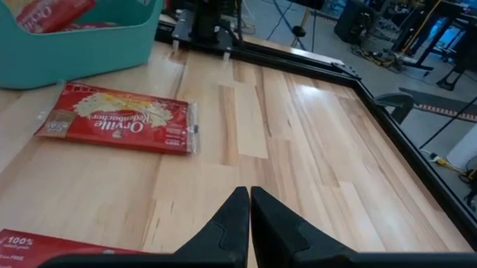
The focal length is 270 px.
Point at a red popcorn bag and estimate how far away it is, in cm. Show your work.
Position in the image: (109, 117)
Endpoints: (53, 108), (197, 129)
Size in the image = √((197 - 53)² + (129 - 108)²) = 146 px
Actual size ≈ 17.1 cm
Distance = focal length · actual size / size in the image = 270 · 17.1 / 146 = 31.6 cm
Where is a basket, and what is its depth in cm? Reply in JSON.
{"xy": [17, 59], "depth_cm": 29.9}
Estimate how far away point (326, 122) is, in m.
0.466
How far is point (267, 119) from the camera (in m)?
0.426
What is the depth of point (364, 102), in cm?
57.0
